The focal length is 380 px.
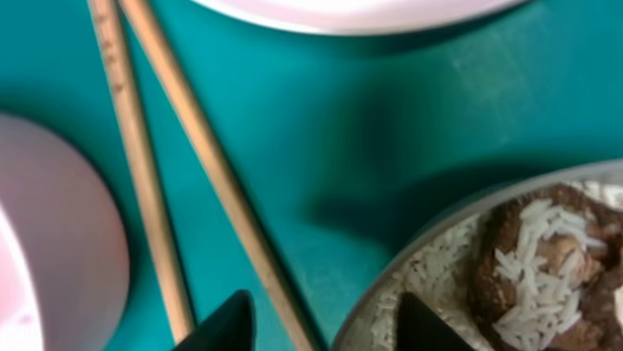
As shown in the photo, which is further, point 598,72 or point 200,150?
point 200,150

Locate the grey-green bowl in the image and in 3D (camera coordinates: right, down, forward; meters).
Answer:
[421, 279], at (0.027, 0.025, 0.093)

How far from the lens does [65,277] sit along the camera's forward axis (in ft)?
0.338

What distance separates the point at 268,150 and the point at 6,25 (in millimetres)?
105

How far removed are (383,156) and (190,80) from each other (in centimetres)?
6.7

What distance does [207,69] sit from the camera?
12.3 cm

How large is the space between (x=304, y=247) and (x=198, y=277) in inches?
1.63

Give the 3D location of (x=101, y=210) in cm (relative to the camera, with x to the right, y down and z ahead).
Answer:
(-6.9, 1.2, 12.7)

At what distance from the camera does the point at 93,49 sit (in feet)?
0.432

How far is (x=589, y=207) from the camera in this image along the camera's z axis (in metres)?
0.079

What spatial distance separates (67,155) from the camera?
12.7 centimetres

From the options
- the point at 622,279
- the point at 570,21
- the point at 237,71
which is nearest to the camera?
the point at 622,279

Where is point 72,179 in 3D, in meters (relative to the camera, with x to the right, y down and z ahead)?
(-0.075, 0.001, 0.121)

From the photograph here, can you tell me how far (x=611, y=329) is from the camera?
0.262 feet

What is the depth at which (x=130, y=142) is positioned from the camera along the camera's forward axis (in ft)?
0.426

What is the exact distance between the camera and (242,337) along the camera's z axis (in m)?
0.085

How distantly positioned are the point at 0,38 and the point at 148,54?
0.205 feet

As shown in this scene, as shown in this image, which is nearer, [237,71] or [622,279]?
[622,279]
